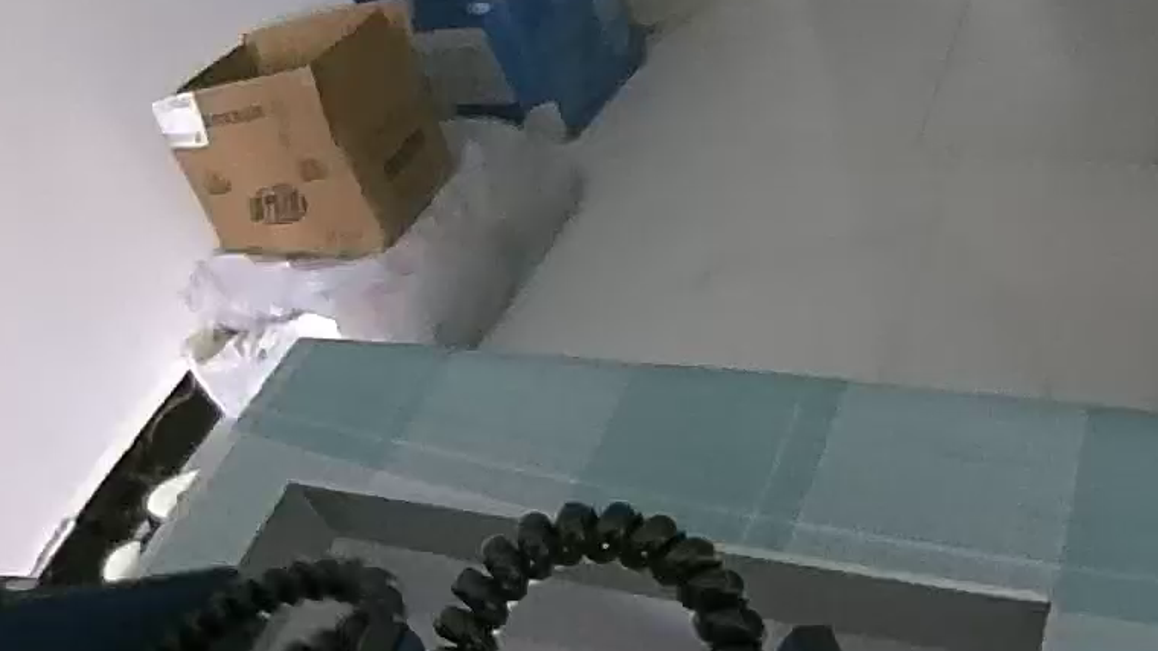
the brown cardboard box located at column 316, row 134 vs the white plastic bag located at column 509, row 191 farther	the white plastic bag
